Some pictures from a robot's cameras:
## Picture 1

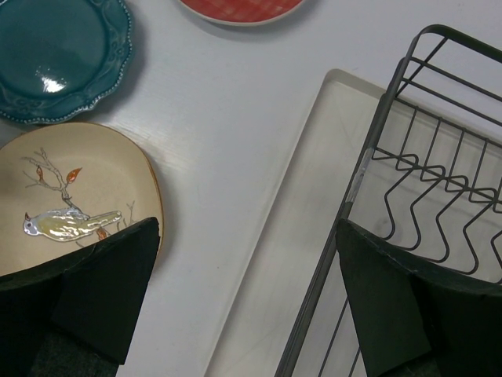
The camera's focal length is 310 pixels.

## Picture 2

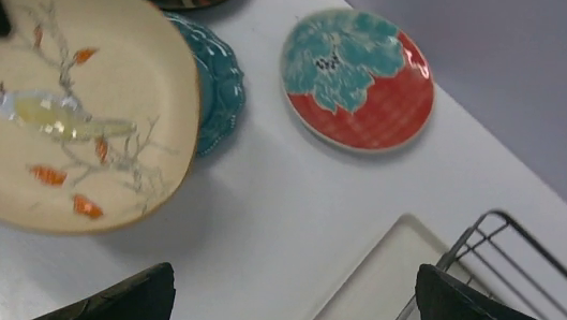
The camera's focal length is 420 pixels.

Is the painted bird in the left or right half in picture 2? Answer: left
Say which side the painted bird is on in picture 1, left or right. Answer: left
